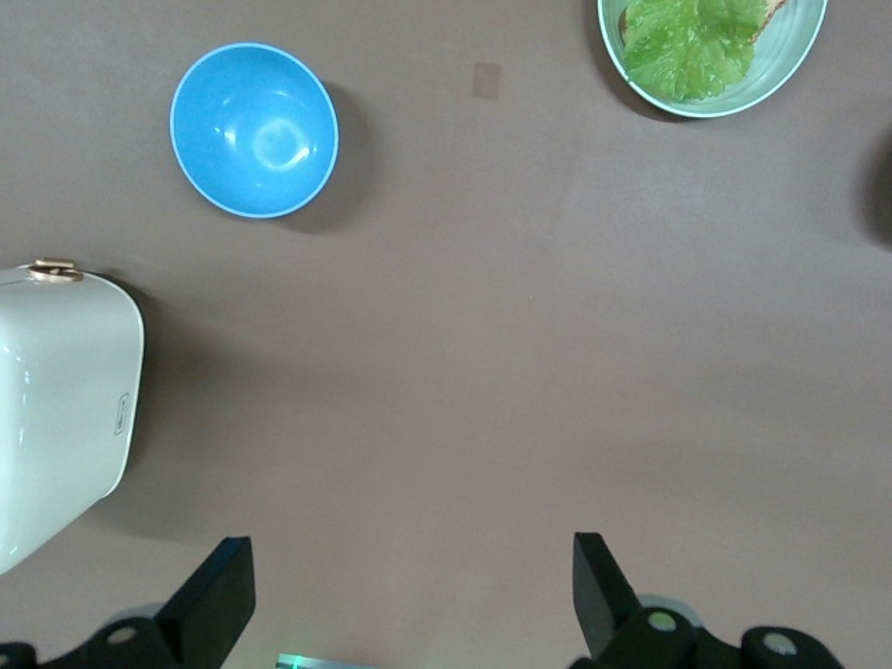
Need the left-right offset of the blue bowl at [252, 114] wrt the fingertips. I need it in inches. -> Approximately 6.5 inches to the left.
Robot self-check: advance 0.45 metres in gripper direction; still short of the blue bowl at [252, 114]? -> No.
